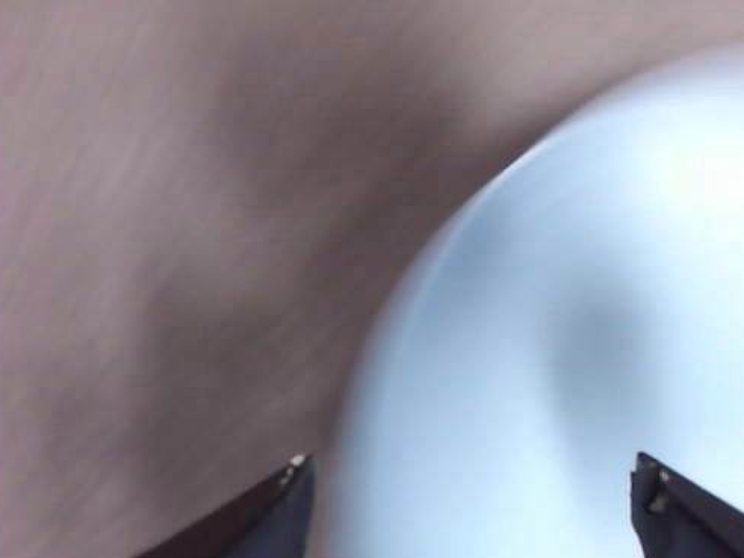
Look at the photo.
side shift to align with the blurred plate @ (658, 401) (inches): 2.2 to the right
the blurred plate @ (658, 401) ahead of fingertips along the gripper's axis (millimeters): 74
